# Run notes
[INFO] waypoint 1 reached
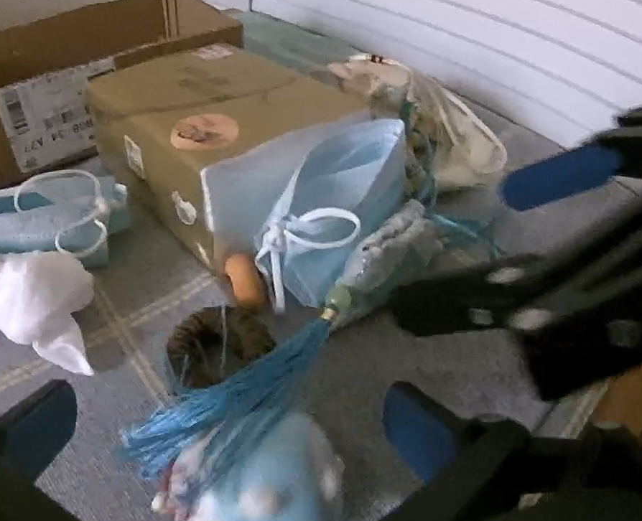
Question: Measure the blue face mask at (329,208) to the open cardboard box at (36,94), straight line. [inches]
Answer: 7.5 inches.

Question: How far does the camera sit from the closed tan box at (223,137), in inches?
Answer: 8.5 inches.

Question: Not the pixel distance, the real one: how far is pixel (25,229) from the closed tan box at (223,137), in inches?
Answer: 3.8 inches.

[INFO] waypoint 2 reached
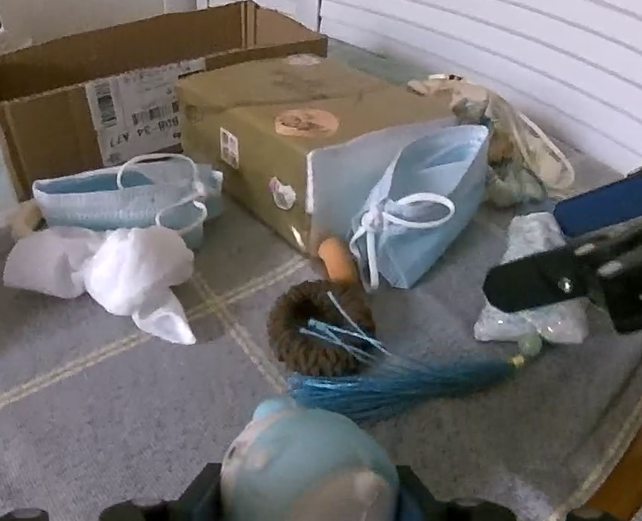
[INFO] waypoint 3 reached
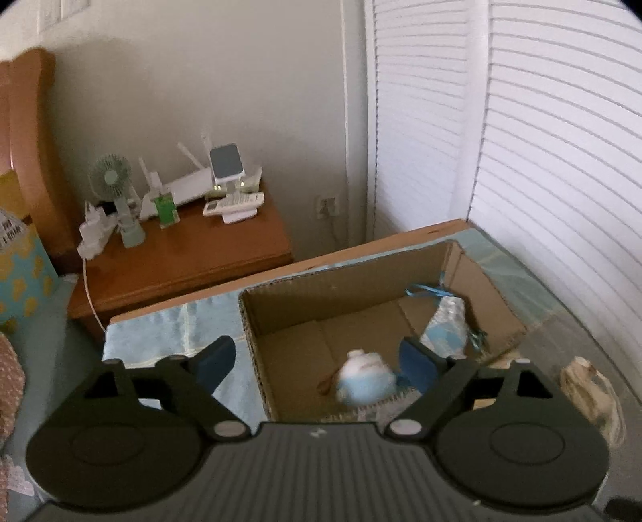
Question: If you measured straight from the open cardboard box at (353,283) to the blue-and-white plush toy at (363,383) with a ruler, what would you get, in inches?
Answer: 4.3 inches.

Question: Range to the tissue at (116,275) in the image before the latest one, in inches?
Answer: 8.4 inches.

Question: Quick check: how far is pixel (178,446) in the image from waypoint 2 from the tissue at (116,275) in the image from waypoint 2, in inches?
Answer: 2.9 inches.

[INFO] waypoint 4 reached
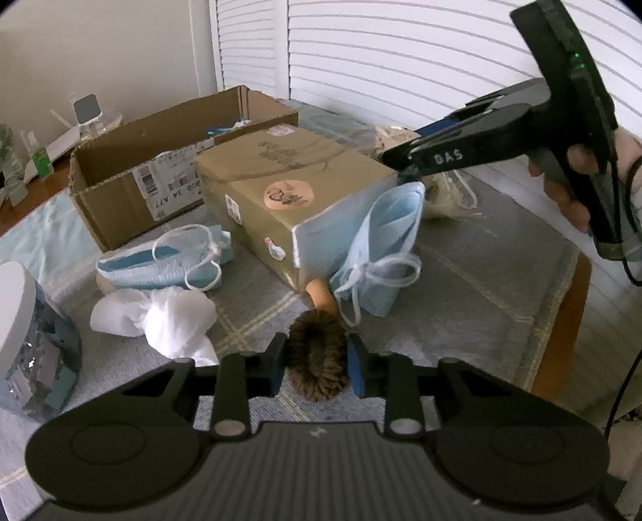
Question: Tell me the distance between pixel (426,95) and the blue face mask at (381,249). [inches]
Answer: 10.7 inches.

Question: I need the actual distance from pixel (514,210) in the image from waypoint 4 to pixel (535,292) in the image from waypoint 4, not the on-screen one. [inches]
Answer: 4.6 inches.

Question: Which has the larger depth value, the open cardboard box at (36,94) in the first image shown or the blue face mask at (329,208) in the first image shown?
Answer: The open cardboard box.

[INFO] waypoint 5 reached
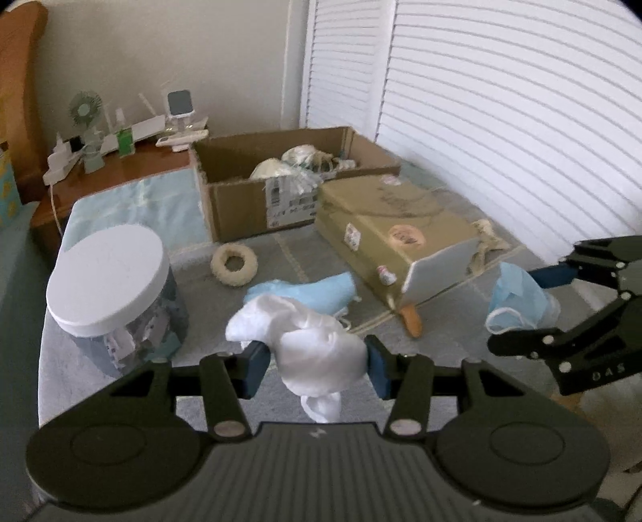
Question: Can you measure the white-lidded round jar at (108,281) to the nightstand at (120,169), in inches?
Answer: 22.5 inches.

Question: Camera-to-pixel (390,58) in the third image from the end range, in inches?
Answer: 22.8 inches.

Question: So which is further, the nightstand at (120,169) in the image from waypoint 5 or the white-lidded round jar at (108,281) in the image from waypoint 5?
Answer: The nightstand.

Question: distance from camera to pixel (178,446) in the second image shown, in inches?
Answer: 7.1 inches.

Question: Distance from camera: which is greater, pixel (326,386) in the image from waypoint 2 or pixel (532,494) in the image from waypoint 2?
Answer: Pixel (326,386) in the image from waypoint 2.

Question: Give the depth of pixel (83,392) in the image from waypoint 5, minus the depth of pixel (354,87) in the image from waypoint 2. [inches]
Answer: -5.1 inches.

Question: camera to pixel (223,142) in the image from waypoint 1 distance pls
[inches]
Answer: 8.4 inches.

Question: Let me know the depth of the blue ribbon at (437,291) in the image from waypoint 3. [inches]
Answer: 12.3 inches.

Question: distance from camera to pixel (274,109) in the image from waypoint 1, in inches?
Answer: 9.2 inches.

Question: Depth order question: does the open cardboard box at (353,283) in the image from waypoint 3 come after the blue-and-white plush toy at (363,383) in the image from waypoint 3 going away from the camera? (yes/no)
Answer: Yes.

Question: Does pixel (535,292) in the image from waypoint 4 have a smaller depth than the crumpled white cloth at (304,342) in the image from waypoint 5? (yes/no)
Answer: No.

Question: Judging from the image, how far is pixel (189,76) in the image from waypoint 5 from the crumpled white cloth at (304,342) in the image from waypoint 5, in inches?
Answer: 37.1 inches.

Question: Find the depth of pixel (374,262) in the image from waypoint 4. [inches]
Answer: 6.2 inches.

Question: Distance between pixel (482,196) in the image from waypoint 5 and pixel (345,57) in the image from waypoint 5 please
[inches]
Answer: 20.9 inches.

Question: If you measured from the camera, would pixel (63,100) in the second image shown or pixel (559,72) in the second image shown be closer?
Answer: Pixel (63,100) in the second image shown.

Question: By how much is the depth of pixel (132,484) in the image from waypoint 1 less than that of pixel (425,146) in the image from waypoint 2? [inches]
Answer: 3.5 inches.

